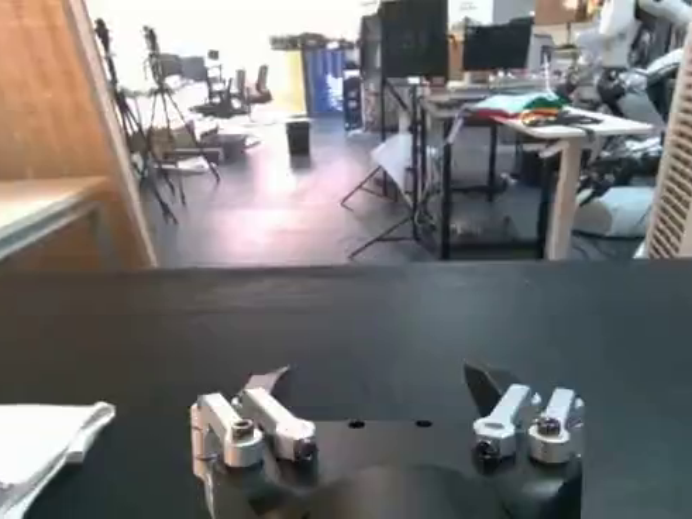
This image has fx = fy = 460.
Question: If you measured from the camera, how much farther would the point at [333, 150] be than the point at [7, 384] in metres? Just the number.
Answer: 5.40

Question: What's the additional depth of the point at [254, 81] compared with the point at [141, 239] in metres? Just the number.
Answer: 5.60

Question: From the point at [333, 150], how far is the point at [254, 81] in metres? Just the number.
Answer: 1.95

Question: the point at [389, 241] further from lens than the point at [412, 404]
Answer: yes

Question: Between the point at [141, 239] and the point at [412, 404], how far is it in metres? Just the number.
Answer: 1.00

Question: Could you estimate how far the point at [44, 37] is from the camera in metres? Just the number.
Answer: 1.30

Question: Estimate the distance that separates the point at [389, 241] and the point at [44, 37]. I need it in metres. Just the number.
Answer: 2.01

